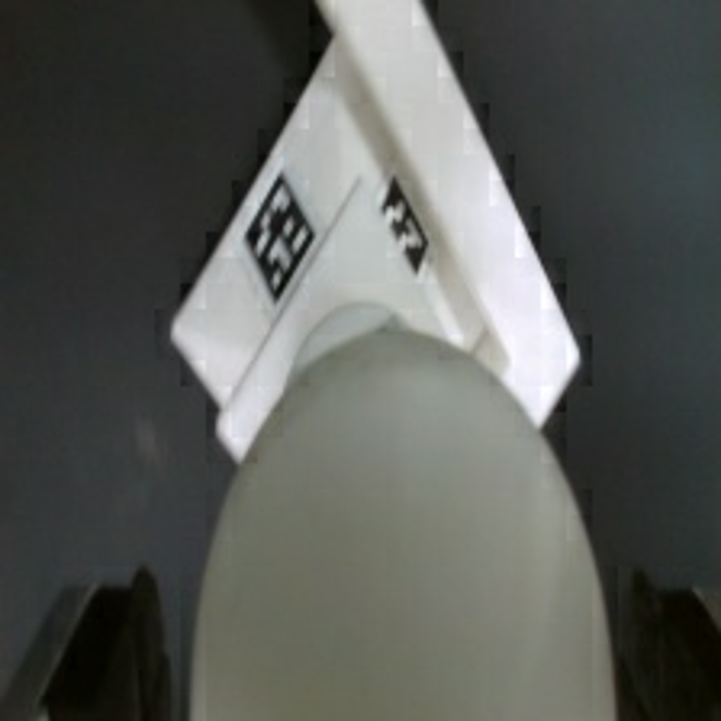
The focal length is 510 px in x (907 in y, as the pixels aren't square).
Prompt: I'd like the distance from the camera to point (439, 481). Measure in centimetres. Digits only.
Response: 7.4

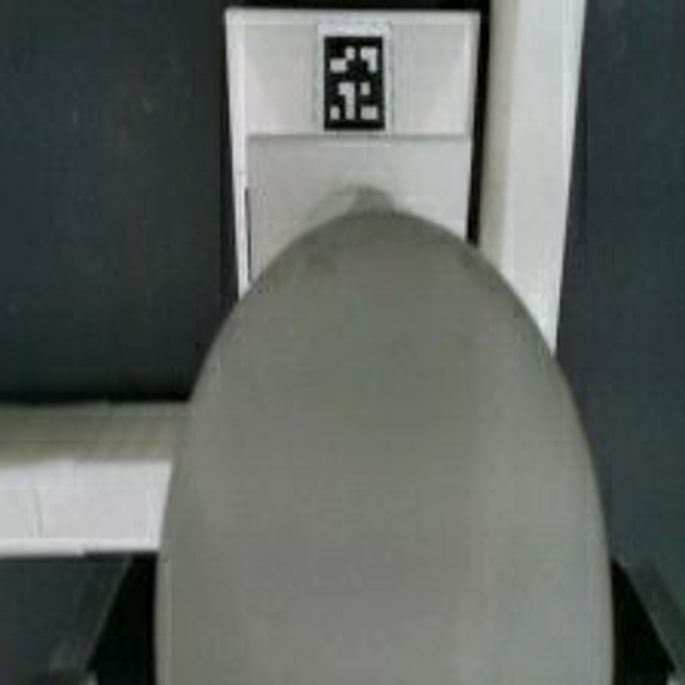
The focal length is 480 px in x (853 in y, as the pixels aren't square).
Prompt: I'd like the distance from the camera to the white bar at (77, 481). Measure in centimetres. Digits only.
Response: 17.8

